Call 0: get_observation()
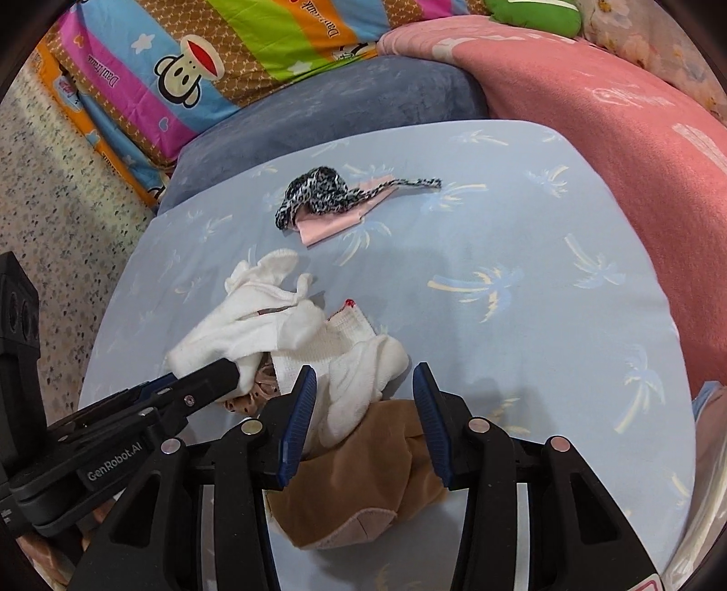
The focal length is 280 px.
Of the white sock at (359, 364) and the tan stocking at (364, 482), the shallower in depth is the tan stocking.
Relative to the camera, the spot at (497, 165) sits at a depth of 200 mm.
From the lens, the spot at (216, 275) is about 230 mm away.
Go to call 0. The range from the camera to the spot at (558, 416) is 107 mm.
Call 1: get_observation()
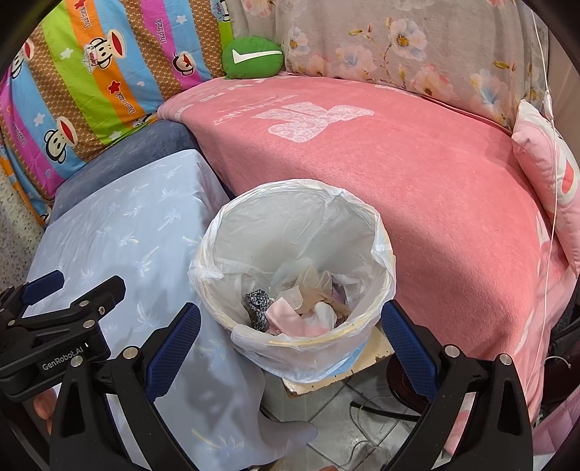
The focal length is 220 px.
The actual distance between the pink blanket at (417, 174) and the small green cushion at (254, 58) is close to 1130 mm.
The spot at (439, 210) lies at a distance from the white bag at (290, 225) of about 245 mm.
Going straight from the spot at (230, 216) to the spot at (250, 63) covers 1101 mm.
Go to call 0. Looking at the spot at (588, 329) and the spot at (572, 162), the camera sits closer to the spot at (588, 329).
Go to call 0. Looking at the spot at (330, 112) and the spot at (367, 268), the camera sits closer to the spot at (367, 268).
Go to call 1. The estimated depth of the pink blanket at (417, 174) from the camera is 302 mm.
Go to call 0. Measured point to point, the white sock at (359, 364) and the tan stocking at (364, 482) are 52 mm apart.
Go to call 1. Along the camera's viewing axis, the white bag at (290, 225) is 393 mm out.
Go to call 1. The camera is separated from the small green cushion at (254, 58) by 886 mm.
